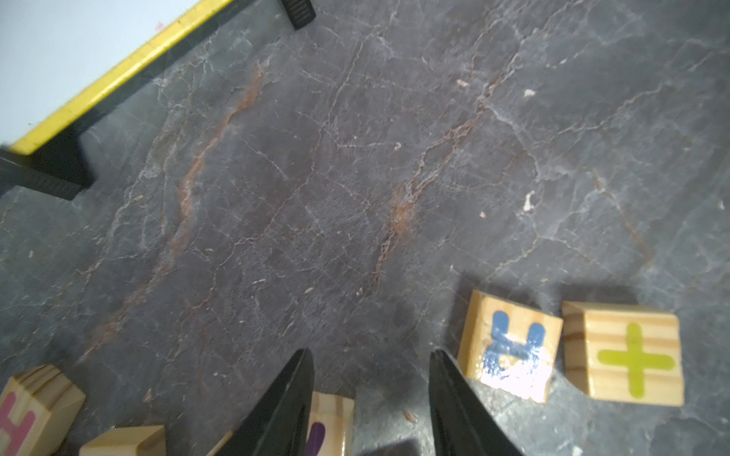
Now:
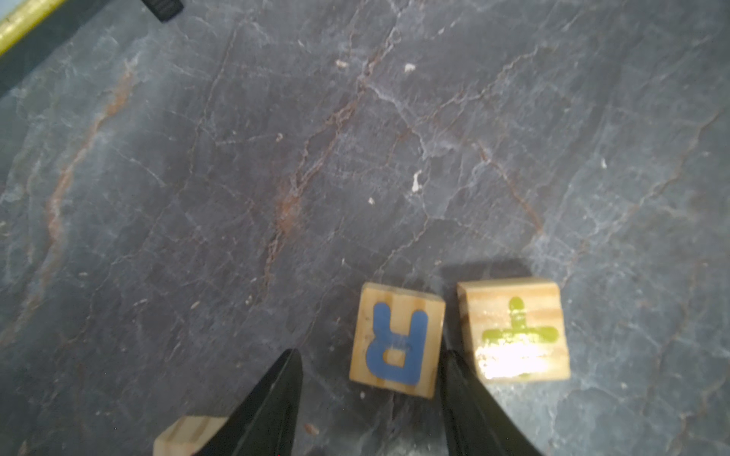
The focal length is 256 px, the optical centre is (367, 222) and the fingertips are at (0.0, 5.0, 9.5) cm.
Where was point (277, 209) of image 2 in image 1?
[391, 212]
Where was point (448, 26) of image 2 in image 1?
[570, 57]
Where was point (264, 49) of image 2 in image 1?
[389, 63]
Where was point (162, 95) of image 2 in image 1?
[289, 96]
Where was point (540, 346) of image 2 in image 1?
[655, 372]
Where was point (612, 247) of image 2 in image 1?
[724, 286]
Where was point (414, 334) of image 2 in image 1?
[531, 344]
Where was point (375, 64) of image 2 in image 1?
[495, 86]
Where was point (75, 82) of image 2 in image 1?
[211, 77]
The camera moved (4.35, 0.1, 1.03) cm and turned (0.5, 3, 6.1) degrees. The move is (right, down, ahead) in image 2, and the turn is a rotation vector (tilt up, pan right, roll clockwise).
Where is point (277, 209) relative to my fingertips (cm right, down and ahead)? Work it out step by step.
Match in image 1: (391, 212)
Lens distortion: small
Without the rotation = (391, 212) rotated by (-0.5, -3, -6.1) degrees = (376, 212)
Disparity in x = 376 - 277 = 99 px
Pixels from centre = 376 - 367 = 9 px
Depth = (focal length * move right - pixels from centre * move ahead) / disparity = (256 * 4.35 - 9 * 1.03) / 99 = (1113.6 - 9.27) / 99 = 1104.33 / 99 = 11.2 cm
Right of the camera = (x - centre x) * depth / focal length = (277 - 367) * 11.2 / 256 = -3.9 cm
Down from the camera = (y - centre y) * depth / focal length = (209 - 222) * 11.2 / 256 = -0.6 cm
From the fingertips = (right, down, depth) - fingertips = (-3.9, -0.6, 11.2) - (0.0, 5.0, 9.5) = (-3.9, -5.6, 1.7) cm
Would closing now pinch that exact spot? no
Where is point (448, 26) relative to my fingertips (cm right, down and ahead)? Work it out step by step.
Match in image 1: (570, 57)
Lens distortion: small
Without the rotation = (570, 57) rotated by (-0.5, -3, -6.1) degrees = (531, 47)
Disparity in x = 531 - 448 = 83 px
Pixels from centre = 531 - 367 = 164 px
Depth = (focal length * move right - pixels from centre * move ahead) / disparity = (256 * 4.35 - 164 * 1.03) / 83 = (1113.6 - 168.92) / 83 = 944.68 / 83 = 11.4 cm
Right of the camera: about 3.6 cm
Down from the camera: about -8.2 cm
From the fingertips = (right, down, depth) - fingertips = (3.6, -8.2, 11.4) - (0.0, 5.0, 9.5) = (3.6, -13.2, 1.9) cm
Would closing now pinch that exact spot? no
